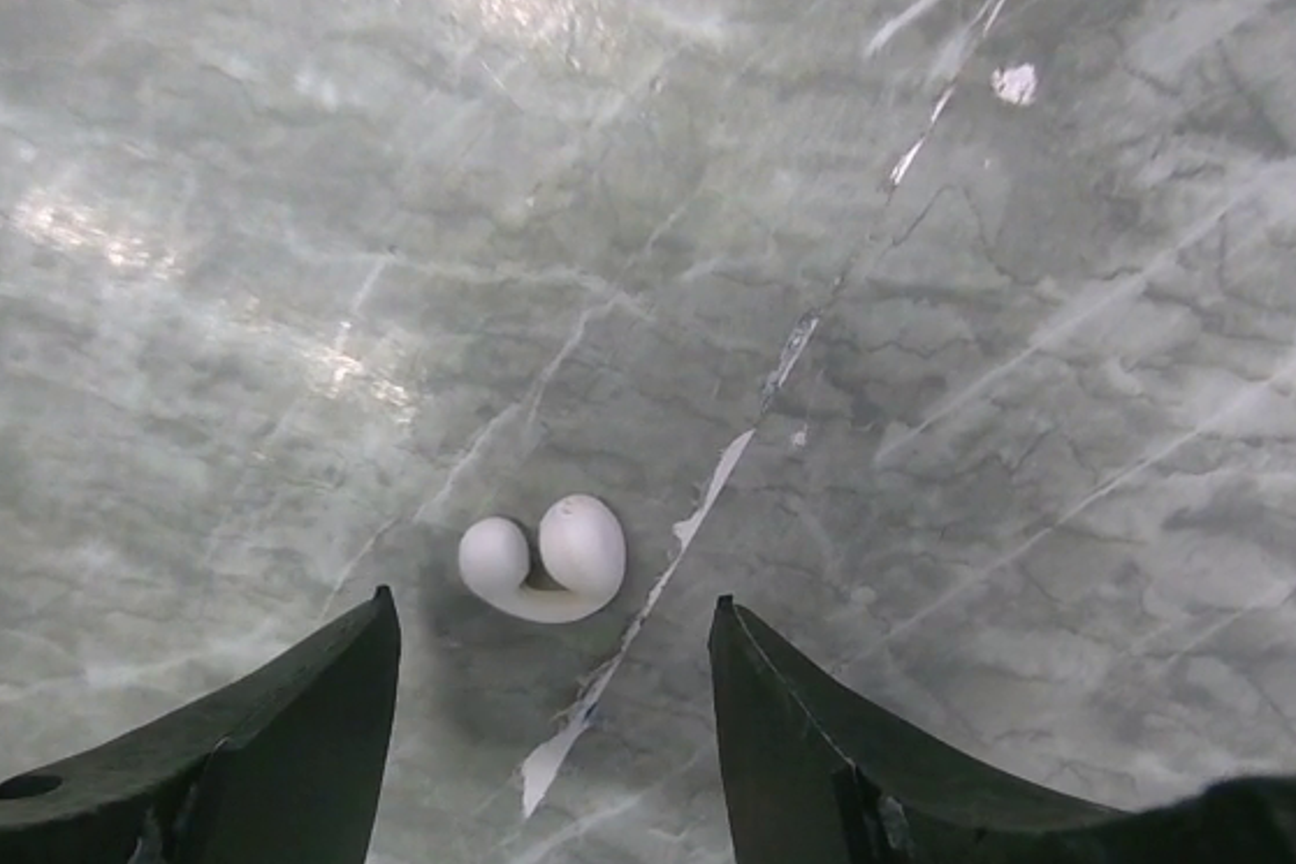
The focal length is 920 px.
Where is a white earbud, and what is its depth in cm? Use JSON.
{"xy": [583, 550], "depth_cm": 15.7}
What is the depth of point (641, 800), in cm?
17.7
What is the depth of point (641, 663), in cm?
16.8
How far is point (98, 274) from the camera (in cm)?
14.9
